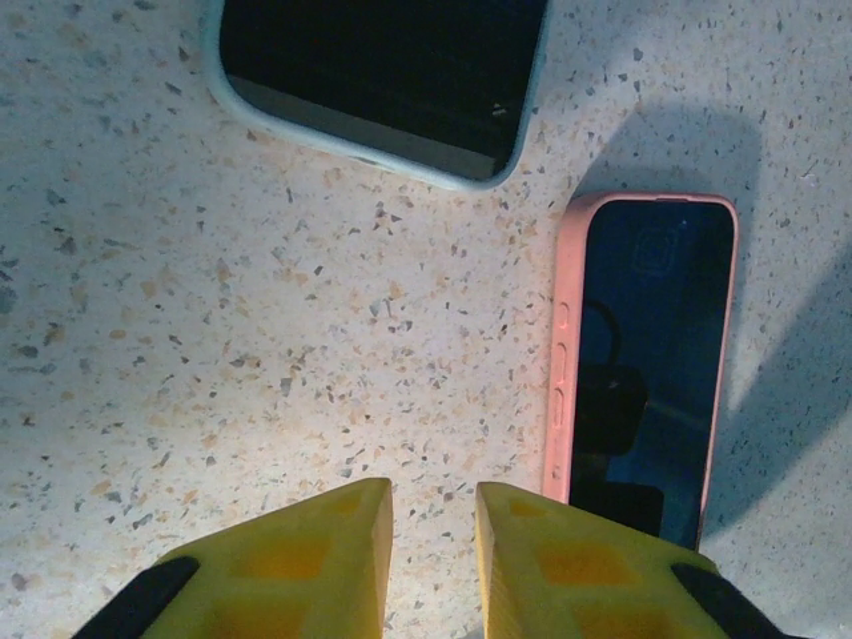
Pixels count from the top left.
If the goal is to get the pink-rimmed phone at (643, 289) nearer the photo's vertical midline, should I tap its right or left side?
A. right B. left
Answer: A
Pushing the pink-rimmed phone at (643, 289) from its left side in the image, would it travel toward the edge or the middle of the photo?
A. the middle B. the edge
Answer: B
